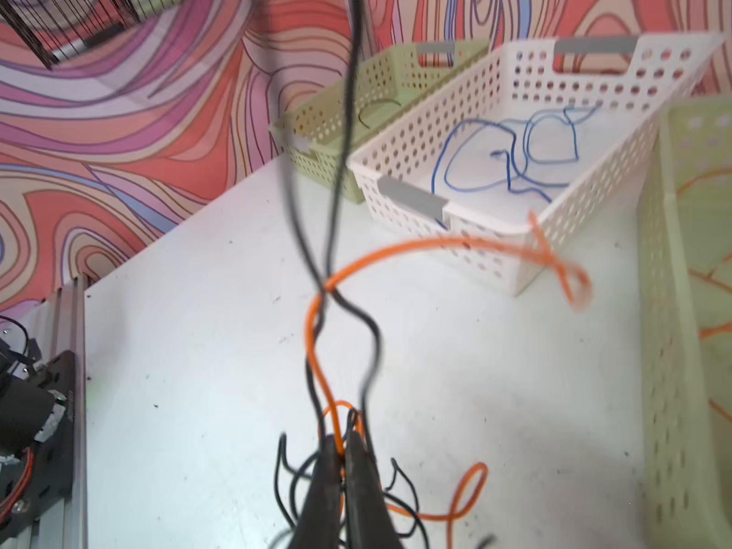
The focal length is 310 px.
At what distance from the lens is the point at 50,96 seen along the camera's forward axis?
41.7 centimetres

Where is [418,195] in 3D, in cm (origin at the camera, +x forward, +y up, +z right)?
(26.8, 6.3, 4.3)

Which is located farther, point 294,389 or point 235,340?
point 235,340

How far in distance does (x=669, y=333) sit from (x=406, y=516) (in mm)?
178

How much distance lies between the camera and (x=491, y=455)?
0.690ft

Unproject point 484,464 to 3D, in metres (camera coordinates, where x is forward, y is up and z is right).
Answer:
(0.208, -0.115, 0.076)

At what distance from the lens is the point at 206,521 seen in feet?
0.728

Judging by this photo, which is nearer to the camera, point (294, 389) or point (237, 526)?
point (237, 526)

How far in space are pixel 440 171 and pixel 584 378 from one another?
27.9 centimetres

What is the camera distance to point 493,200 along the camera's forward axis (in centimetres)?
35.9

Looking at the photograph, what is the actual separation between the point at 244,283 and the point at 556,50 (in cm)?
46.6

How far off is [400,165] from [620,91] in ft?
0.815

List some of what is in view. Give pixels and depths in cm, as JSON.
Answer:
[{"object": "back-edge baskets", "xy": [429, 114], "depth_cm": 39.0}]

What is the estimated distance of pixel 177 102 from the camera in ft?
1.709

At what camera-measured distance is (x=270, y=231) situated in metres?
0.445

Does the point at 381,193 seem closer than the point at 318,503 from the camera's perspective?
No

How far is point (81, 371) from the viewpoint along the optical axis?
14.16 inches

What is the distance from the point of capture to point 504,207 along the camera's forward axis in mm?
347
